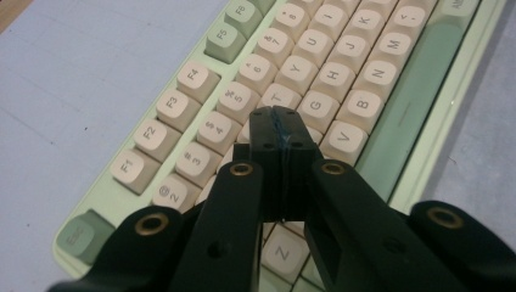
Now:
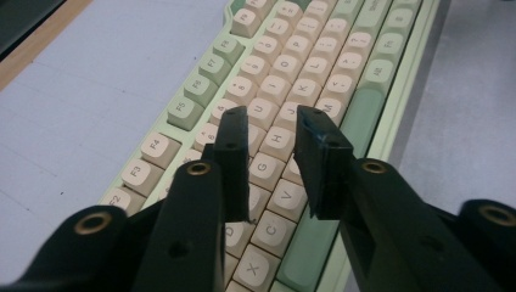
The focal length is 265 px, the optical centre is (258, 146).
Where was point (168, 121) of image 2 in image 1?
[206, 51]
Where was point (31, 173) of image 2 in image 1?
[52, 106]
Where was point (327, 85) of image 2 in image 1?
[394, 18]
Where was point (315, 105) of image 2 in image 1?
[376, 42]
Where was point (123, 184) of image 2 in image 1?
[157, 116]
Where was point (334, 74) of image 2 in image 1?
[402, 6]
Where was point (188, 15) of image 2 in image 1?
out of view
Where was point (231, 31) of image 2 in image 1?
out of view
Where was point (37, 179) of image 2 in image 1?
[59, 113]
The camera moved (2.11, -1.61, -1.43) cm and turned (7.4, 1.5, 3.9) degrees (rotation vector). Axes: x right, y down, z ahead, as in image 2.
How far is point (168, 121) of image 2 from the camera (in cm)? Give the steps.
Same point in image 1: (206, 51)
Lens distortion: small
Without the rotation = (206, 51) rotated by (-7.4, -1.5, -3.9) degrees = (196, 91)
Shift in y = 91 - 121 = -30 px
Pixels from centre = 91 - 146 = -55 px
Depth = (focal length · move down - pixels from centre · move ahead) / shift = (265 · (-1.61) - (-55) · (-1.43)) / (-30) = (-426.65 - 78.65) / (-30) = -505.3 / (-30) = 16.8 cm
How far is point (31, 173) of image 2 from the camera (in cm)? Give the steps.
Same point in image 1: (52, 106)
Lens distortion: small
Without the rotation = (52, 106) rotated by (-7.4, -1.5, -3.9) degrees = (41, 154)
Shift in y = 154 - 173 = -19 px
Pixels from centre = 154 - 146 = 8 px
Depth = (focal length · move down - pixels from centre · move ahead) / shift = (265 · (-1.61) - 8 · (-1.43)) / (-19) = (-426.65 - (-11.44)) / (-19) = -415.21 / (-19) = 21.9 cm
